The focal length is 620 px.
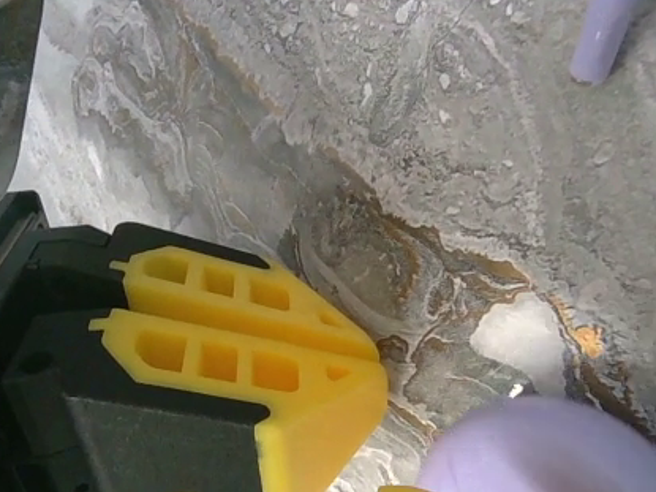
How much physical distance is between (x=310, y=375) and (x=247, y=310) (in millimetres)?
23

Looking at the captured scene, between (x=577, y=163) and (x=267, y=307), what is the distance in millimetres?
75

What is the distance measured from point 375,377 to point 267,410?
3.1cm

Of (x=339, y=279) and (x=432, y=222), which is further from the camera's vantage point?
(x=339, y=279)

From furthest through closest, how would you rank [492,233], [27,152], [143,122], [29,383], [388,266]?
[27,152], [143,122], [388,266], [492,233], [29,383]

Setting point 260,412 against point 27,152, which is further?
point 27,152

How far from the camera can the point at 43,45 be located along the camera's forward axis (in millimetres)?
287

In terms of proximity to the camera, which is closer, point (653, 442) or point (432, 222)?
point (653, 442)

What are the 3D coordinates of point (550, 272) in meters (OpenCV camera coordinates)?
(0.040, 0.005, 0.116)

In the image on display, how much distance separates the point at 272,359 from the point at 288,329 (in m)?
0.01

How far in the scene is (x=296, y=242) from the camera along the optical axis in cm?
16.8

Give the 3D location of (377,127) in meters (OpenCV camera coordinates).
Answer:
(0.011, -0.027, 0.143)

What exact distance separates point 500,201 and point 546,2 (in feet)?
0.12

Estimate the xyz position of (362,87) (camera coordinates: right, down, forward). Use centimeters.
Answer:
(0.8, -3.6, 14.4)

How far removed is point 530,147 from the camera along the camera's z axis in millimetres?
116

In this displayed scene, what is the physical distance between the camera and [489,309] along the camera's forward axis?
0.13 meters

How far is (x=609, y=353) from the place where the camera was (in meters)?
0.11

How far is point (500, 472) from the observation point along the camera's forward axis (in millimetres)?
104

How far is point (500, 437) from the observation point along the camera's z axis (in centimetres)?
10.7

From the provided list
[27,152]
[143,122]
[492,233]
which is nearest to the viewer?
[492,233]

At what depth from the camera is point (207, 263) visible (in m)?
0.15

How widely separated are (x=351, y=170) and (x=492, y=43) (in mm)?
43

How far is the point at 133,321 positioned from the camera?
0.12 meters
